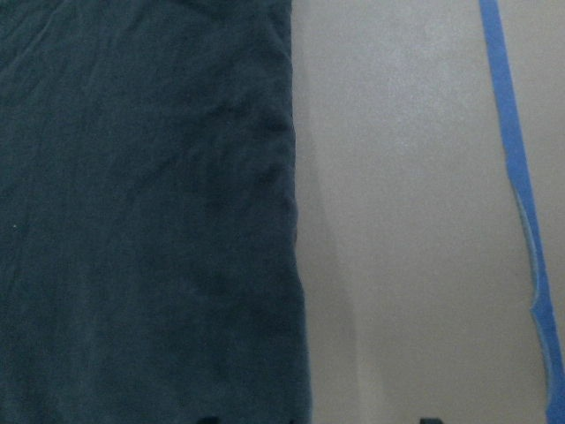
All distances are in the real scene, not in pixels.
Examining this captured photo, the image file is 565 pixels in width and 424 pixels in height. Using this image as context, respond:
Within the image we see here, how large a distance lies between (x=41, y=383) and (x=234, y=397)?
103 mm

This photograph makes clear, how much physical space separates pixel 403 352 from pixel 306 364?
0.147 feet

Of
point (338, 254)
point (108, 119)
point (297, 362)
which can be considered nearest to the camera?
point (297, 362)

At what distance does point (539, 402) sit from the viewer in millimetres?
170

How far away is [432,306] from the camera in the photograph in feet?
0.62

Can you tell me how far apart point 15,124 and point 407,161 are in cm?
24.4

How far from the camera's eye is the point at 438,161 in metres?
0.21

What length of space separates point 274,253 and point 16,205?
0.16m

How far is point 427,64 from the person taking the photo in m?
0.23

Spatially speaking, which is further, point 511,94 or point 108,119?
point 108,119

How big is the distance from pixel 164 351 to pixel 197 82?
0.503 feet

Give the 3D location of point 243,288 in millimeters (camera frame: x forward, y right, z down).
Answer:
(197, -20, 38)

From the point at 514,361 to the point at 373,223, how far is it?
0.279ft

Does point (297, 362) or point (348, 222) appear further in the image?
point (348, 222)

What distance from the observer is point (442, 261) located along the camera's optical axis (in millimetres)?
194

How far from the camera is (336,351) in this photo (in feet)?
0.62

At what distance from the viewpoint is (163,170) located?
0.23 m

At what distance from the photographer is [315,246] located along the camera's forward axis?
0.678ft

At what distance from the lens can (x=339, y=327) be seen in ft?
0.63

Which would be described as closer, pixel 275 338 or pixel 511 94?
pixel 275 338

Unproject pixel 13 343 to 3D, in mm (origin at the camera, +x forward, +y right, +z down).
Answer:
(215, -143, 70)

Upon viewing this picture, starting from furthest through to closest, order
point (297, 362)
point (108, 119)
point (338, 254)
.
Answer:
point (108, 119) → point (338, 254) → point (297, 362)

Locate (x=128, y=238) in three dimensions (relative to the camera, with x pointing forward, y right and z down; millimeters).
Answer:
(222, -84, 15)
